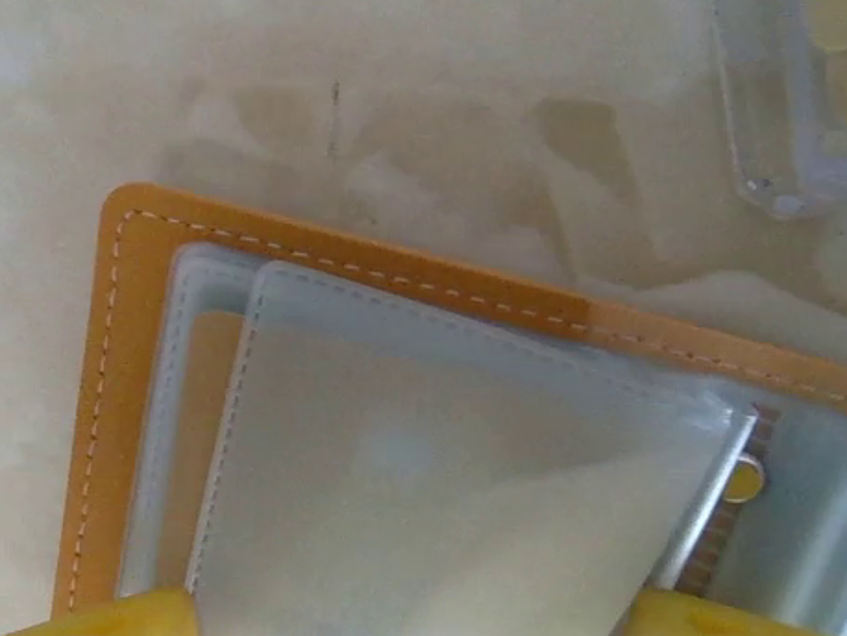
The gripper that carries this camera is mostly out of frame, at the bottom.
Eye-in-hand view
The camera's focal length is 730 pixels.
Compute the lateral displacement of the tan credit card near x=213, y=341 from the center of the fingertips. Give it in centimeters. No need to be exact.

2 left

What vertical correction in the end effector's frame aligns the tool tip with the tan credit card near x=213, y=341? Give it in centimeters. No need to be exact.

4 up

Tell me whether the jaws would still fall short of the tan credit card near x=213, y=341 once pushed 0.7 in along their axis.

nope

